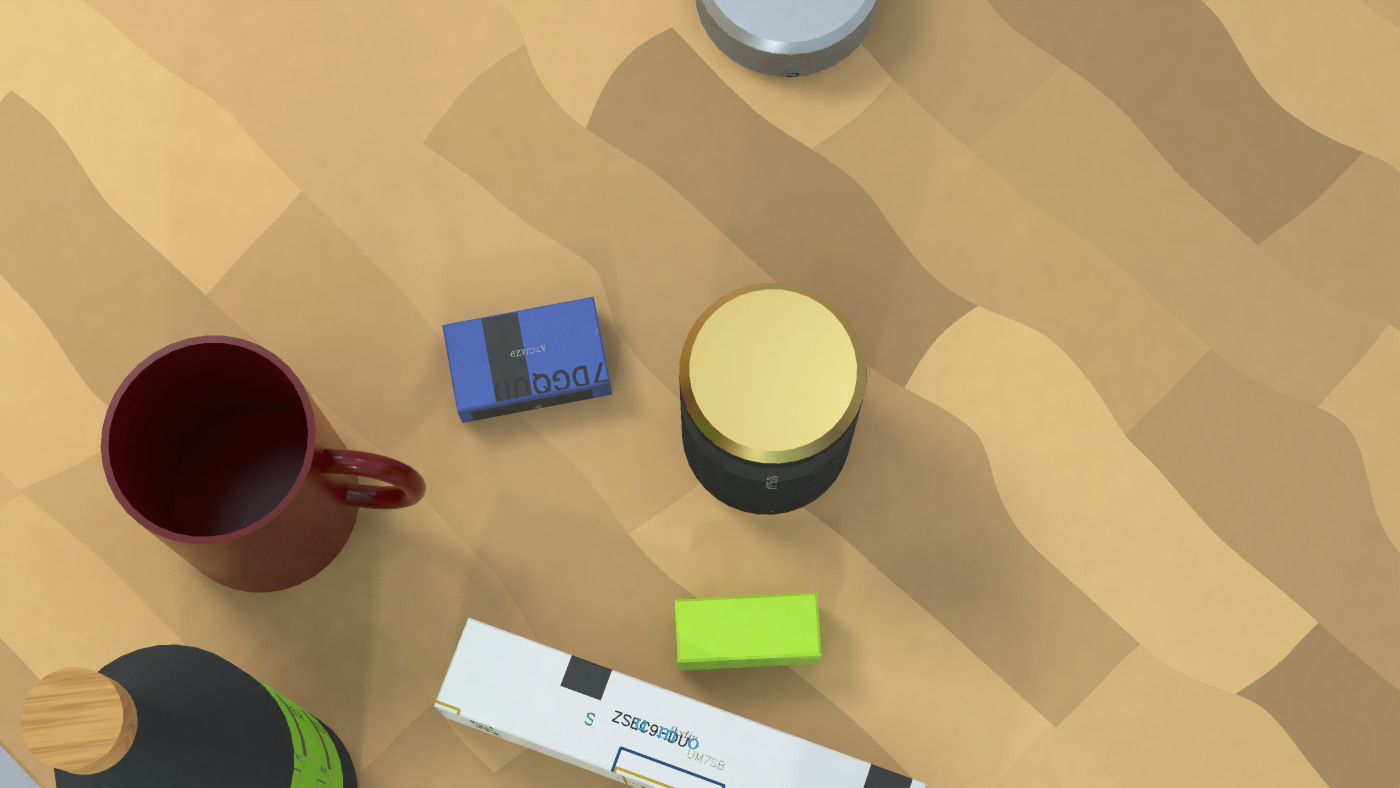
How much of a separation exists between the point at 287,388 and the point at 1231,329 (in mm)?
415

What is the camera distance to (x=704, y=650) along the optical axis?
93.2cm

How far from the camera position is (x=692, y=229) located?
100.8cm

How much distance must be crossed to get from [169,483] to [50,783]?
0.136 m

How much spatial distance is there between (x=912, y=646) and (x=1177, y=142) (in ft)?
0.862

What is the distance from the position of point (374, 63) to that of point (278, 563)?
249 millimetres

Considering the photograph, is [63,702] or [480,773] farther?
[480,773]

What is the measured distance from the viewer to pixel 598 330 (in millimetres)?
973

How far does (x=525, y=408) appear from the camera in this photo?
3.222 ft

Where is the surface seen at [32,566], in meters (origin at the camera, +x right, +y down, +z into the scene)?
(-0.290, 0.075, 0.971)

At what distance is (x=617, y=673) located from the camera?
91.3 centimetres

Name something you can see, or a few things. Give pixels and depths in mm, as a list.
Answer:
- block (747, 631): 934 mm
- mug (236, 460): 978 mm

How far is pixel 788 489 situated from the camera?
0.923 metres

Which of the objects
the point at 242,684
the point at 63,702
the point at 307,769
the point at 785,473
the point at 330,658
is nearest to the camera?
the point at 63,702

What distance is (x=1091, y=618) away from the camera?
3.160 ft

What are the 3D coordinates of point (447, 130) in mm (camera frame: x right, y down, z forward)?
(-115, -120, 1020)

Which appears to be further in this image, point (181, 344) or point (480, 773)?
point (480, 773)

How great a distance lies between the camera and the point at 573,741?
90.6 cm
